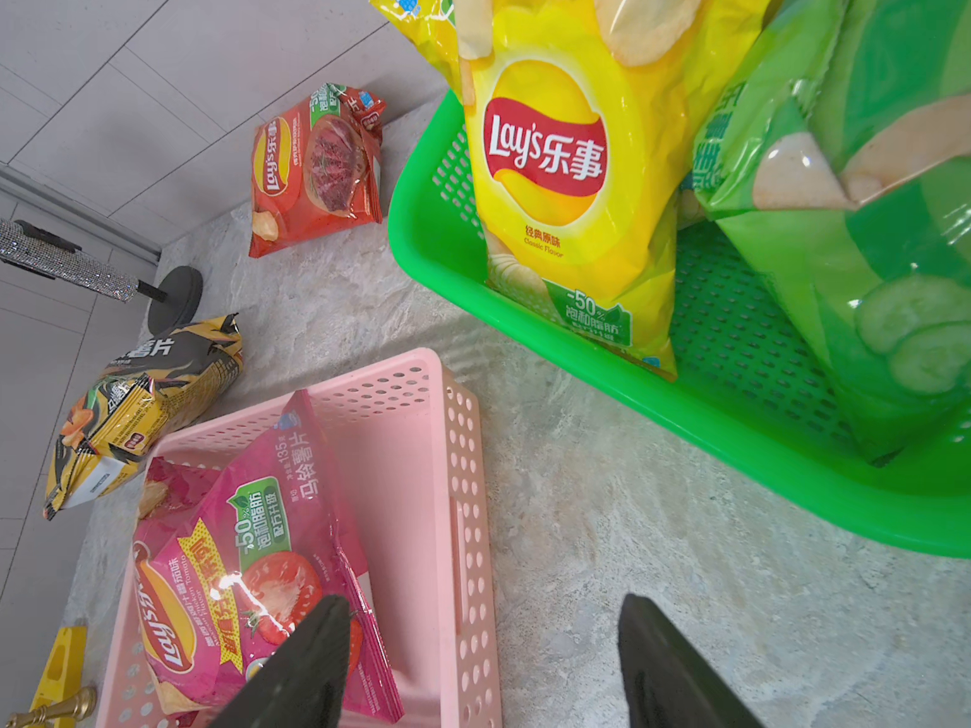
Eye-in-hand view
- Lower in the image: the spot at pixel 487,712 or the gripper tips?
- the spot at pixel 487,712
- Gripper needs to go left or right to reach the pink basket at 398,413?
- left
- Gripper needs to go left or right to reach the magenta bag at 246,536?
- left
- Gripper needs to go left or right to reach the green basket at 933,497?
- right
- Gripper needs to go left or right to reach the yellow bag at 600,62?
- right
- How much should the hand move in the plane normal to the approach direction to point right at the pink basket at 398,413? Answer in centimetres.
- 7.9 centimetres left; 11.3 centimetres down
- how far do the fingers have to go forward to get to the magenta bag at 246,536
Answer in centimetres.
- approximately 14.8 centimetres
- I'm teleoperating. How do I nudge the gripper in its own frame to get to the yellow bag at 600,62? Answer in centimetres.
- 4.5 centimetres right; 11.4 centimetres up; 14.2 centimetres forward
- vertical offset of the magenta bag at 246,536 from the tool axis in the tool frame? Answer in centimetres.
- 13.7 centimetres down
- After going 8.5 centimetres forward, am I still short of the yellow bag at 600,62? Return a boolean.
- true
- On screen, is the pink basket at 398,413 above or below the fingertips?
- above
